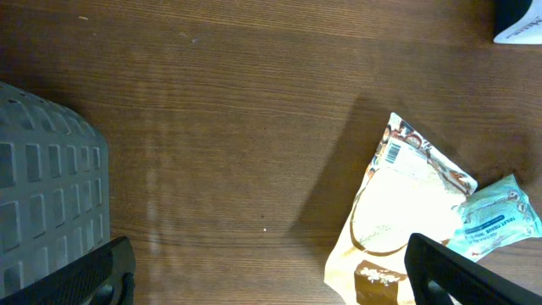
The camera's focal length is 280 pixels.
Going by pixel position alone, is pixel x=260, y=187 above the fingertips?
Yes.
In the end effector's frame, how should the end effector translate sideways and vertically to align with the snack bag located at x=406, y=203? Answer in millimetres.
The alignment correction needed for the snack bag located at x=406, y=203 in the end effector's frame is 157 mm to the right and 120 mm down.
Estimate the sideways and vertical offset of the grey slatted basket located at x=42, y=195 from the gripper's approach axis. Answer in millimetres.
The in-plane displacement from the gripper axis to the grey slatted basket located at x=42, y=195 amounts to 170 mm to the left and 46 mm down.
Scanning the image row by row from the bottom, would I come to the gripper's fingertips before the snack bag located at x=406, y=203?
Yes.
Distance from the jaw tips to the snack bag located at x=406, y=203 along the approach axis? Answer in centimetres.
Roughly 18.9 cm.
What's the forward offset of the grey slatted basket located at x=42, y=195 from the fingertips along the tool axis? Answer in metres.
0.097 m along the approach axis.
